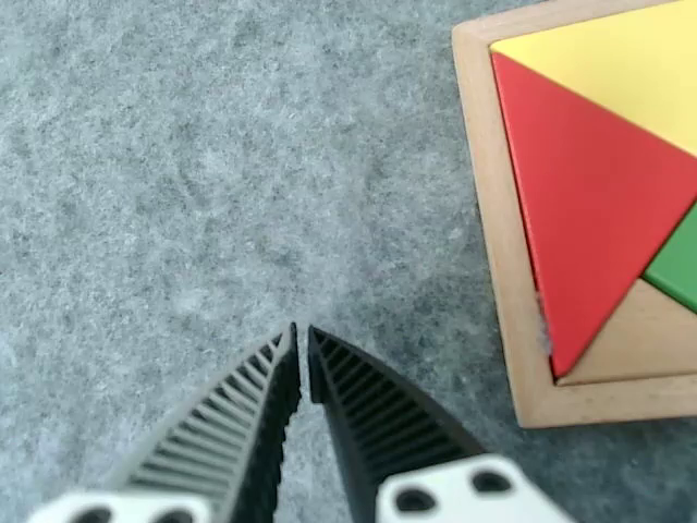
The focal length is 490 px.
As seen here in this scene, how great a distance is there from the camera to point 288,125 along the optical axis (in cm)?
15.9

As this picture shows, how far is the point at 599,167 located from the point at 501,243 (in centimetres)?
3.1

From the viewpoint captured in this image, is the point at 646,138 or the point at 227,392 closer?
the point at 227,392

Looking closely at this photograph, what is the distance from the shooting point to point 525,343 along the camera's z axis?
0.416 feet

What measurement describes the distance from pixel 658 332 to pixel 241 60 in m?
0.15

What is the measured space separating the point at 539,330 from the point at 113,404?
5.16 inches

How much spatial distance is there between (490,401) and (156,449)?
3.32 inches

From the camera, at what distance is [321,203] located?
0.15 meters

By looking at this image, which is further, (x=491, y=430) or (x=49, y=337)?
(x=49, y=337)

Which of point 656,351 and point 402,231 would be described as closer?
point 656,351

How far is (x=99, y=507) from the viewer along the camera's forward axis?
0.229 feet

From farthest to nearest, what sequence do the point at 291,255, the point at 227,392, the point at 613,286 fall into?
the point at 291,255 → the point at 613,286 → the point at 227,392

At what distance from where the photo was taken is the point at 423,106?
0.15 meters

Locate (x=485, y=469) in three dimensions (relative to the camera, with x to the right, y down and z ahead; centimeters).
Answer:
(2.1, 3.0, 7.4)

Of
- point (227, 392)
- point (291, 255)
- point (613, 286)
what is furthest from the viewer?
point (291, 255)

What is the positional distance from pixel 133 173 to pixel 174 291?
0.05m

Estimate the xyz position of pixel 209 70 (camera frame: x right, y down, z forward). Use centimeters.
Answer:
(-4.8, -6.8, 17.2)

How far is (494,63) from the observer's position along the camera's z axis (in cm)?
14.1

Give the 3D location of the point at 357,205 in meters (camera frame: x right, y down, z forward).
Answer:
(0.003, -0.018, 0.147)

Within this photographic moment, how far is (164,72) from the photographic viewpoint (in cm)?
17.7

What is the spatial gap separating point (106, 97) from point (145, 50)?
0.074ft

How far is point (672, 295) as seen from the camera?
12.2 centimetres

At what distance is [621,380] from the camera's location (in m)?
0.12
